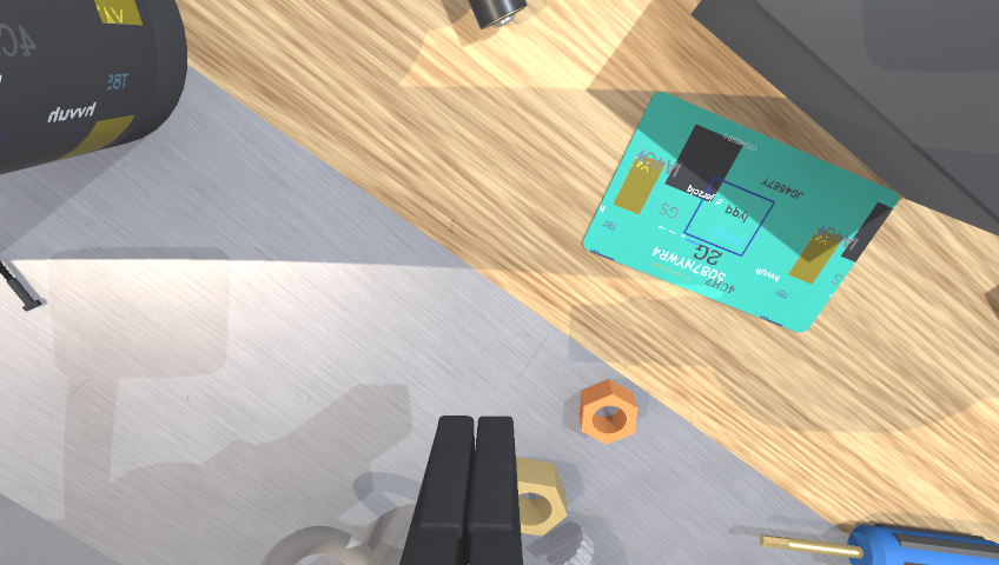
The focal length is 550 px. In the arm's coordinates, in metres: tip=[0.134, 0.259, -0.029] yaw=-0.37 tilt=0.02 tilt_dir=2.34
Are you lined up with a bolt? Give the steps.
Bolt: at (19, 290)
Spot straight below the gripper: (490, 336)
Error right in the picture ≈ -0.167 m
Error up in the picture ≈ 0.019 m
Picture right, in the arm's axes = (cos(yaw), sin(yaw)) = (cos(-0.37), sin(-0.37)) = (0.932, -0.362)
Picture up, in the arm's axes = (-sin(yaw), cos(yaw)) = (0.362, 0.932)
Move = error right × picture right + error up × picture up = -0.167 × (0.932, -0.362) + 0.019 × (0.362, 0.932) = (-0.149, 0.078) m
Goal = tip + move = (0.134, 0.259) + (-0.149, 0.078) = (-0.015, 0.337) m
Length of the move = √((-0.149)² + 0.078²) = 0.168 m
Lined up (within 0.02 m)? 0.168 ≥ 0.02, so no
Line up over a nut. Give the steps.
Nut: at (610, 423)
Spot straight below the gripper: (490, 336)
Error right in the picture ≈ 0.046 m
Error up in the picture ≈ -0.035 m
Picture right, in the arm's axes = (cos(yaw), sin(yaw)) = (cos(-0.37), sin(-0.37)) = (0.932, -0.362)
Picture up, in the arm's axes = (-sin(yaw), cos(yaw)) = (0.362, 0.932)
Move = error right × picture right + error up × picture up = 0.046 × (0.932, -0.362) + (-0.035) × (0.362, 0.932) = (0.030, -0.049) m
Goal = tip + move = (0.134, 0.259) + (0.030, -0.049) = (0.164, 0.210) m
Length of the move = √(0.030² + (-0.049)²) = 0.057 m
Lined up before moving (within 0.02 m)? 0.057 ≥ 0.02, so no
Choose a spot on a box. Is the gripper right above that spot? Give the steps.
Box: at (887, 86)
Spot straight below the gripper: (490, 336)
Error right in the picture ≈ 0.091 m
Error up in the picture ≈ 0.087 m
Picture right, in the arm's axes = (cos(yaw), sin(yaw)) = (cos(-0.37), sin(-0.37)) = (0.932, -0.362)
Picture up, in the arm's axes = (-sin(yaw), cos(yaw)) = (0.362, 0.932)
Move = error right × picture right + error up × picture up = 0.091 × (0.932, -0.362) + 0.087 × (0.362, 0.932) = (0.116, 0.048) m
Goal = tip + move = (0.134, 0.259) + (0.116, 0.048) = (0.250, 0.307) m
Length of the move = √(0.116² + 0.048²) = 0.126 m
Lined up (within 0.02 m)? 0.126 ≥ 0.02, so no
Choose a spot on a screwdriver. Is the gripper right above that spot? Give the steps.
Screwdriver: at (899, 546)
Spot straight below the gripper: (490, 336)
Error right in the picture ≈ 0.156 m
Error up in the picture ≈ -0.082 m
Picture right, in the arm's axes = (cos(yaw), sin(yaw)) = (cos(-0.37), sin(-0.37)) = (0.932, -0.362)
Picture up, in the arm's axes = (-sin(yaw), cos(yaw)) = (0.362, 0.932)
Move = error right × picture right + error up × picture up = 0.156 × (0.932, -0.362) + (-0.082) × (0.362, 0.932) = (0.116, -0.133) m
Goal = tip + move = (0.134, 0.259) + (0.116, -0.133) = (0.250, 0.126) m
Length of the move = √(0.116² + (-0.133)²) = 0.176 m
Lined up (within 0.02 m)? 0.176 ≥ 0.02, so no
